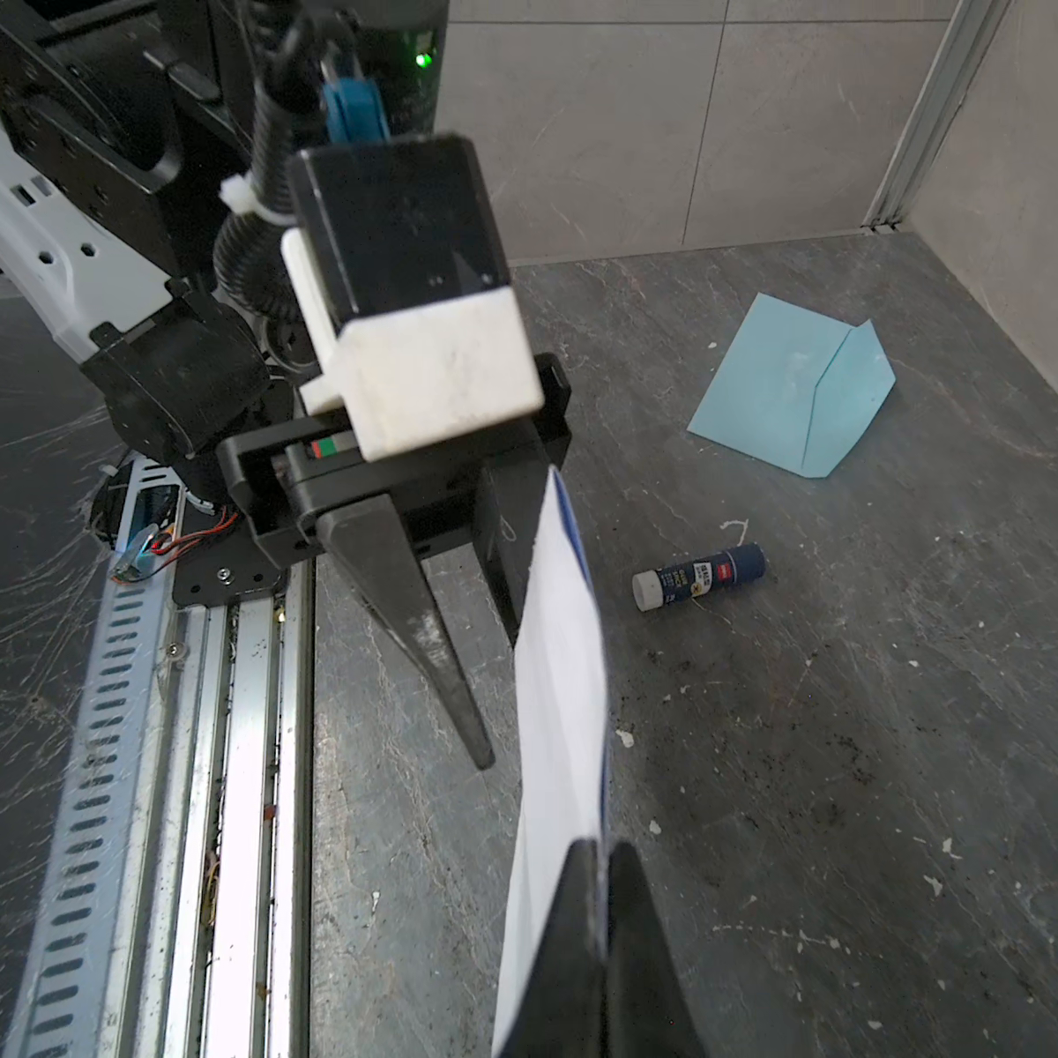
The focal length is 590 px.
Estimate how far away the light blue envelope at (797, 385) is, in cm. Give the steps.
True size ≈ 15.1 cm
Edge pixels: (728, 349), (869, 422)
Apparent size = √((869 − 728)² + (422 − 349)²) = 159 px
Distance from the camera = focal length × true size / apparent size = 590 × 15.1 / 159 = 56.0 cm
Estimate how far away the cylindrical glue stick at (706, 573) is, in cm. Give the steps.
True size ≈ 10.1 cm
Edge pixels: (634, 594), (763, 558)
Apparent size = √((763 − 634)² + (594 − 558)²) = 134 px
Distance from the camera = focal length × true size / apparent size = 590 × 10.1 / 134 = 44.5 cm
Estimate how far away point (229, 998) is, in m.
0.30
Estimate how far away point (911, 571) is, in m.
0.47
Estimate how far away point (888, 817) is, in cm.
37.0
